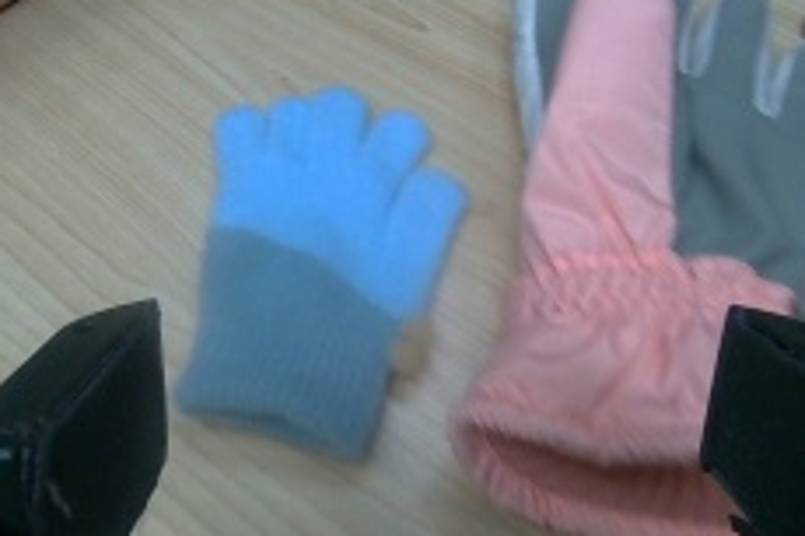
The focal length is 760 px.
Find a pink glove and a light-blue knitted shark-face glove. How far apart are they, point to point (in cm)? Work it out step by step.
Pink glove: at (579, 418), depth ≈ 17.1 cm
Light-blue knitted shark-face glove: at (337, 218), depth ≈ 24.0 cm
Offset across the image ≈ 7.8 cm
Depth offset = 24.0 − 17.1 = 6.9 cm
Total distance = √(offset across the image² + depth offset²) = √(7.8² + 6.9²) = 10.4 cm
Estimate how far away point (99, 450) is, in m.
0.077
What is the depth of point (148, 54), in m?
0.297
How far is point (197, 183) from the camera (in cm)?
26.3
